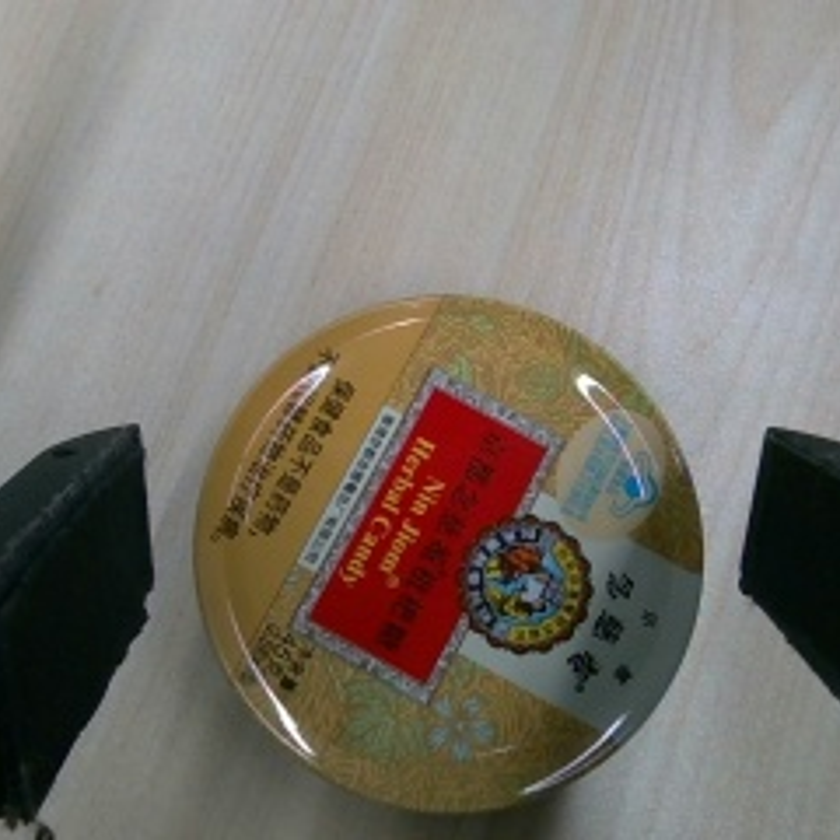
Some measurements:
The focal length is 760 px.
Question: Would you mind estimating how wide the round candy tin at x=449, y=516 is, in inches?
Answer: Just about 2.7 inches.

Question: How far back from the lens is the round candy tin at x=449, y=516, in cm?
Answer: It's about 10.4 centimeters away.

